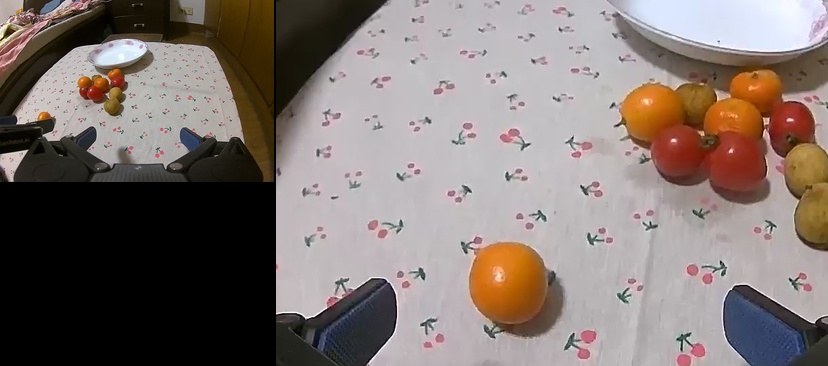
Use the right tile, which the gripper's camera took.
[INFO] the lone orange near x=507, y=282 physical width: 3.3 centimeters
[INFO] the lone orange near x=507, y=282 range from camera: 19.6 centimeters
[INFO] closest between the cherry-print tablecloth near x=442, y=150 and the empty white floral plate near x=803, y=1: the cherry-print tablecloth
